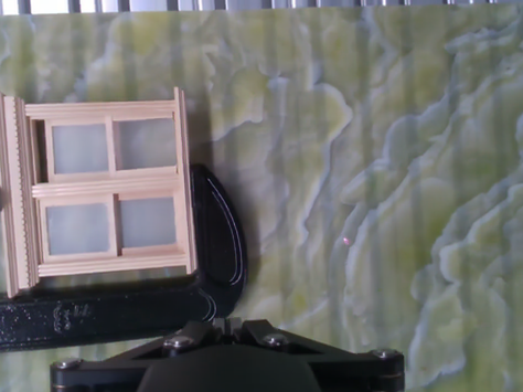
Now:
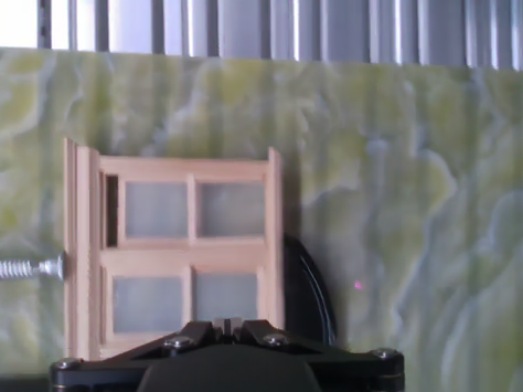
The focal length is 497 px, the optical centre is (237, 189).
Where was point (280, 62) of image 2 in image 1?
[186, 12]
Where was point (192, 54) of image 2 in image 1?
[105, 10]
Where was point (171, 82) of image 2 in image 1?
[87, 36]
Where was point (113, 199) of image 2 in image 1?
[42, 141]
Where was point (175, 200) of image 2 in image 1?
[98, 140]
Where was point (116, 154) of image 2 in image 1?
[41, 102]
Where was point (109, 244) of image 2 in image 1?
[41, 179]
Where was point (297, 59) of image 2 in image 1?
[201, 9]
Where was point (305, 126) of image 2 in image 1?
[212, 70]
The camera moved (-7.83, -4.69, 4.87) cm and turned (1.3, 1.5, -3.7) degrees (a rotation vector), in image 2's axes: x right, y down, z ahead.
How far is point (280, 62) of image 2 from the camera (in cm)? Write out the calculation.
In image 1: (186, 12)
Lens distortion: small
With the camera's turn undone = (186, 12) rotated by (-1.3, -1.5, 3.7) degrees = (184, 21)
Parallax in x = 184 - 280 = -96 px
Pixels from centre = 184 - 237 = -53 px
Depth = (focal length * move right - pixels from centre * move ahead) / parallax = (497 * (-7.83) - (-53) * 4.87) / (-96) = (-3891.51 - (-258.11)) / (-96) = -3633.4 / (-96) = 37.8 cm
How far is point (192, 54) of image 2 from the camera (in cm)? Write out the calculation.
In image 1: (105, 10)
Lens distortion: small
With the camera's turn undone = (105, 10) rotated by (-1.3, -1.5, 3.7) degrees = (104, 13)
Parallax in x = 104 - 192 = -88 px
Pixels from centre = 104 - 237 = -133 px
Depth = (focal length * move right - pixels from centre * move ahead) / parallax = (497 * (-7.83) - (-133) * 4.87) / (-88) = (-3891.51 - (-647.71)) / (-88) = -3243.8 / (-88) = 36.9 cm
